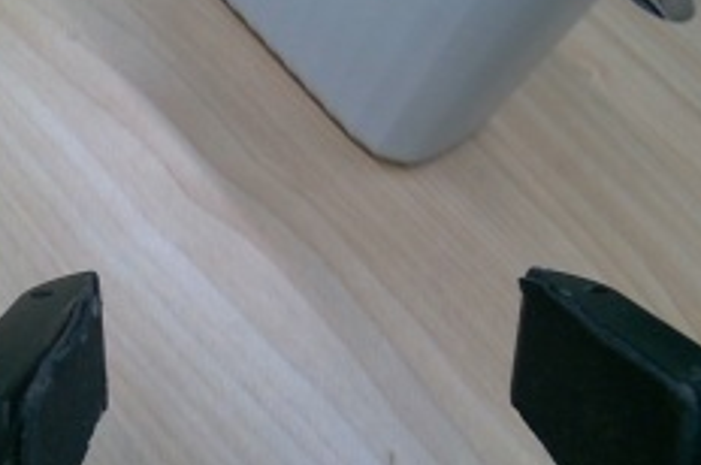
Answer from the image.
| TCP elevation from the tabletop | 7.0 centimeters. |
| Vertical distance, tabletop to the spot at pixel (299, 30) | 2.1 centimeters. |
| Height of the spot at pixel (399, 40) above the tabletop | 4.7 centimeters. |
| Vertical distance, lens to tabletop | 16.6 centimeters. |
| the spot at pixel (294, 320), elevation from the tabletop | 0.0 centimeters. |
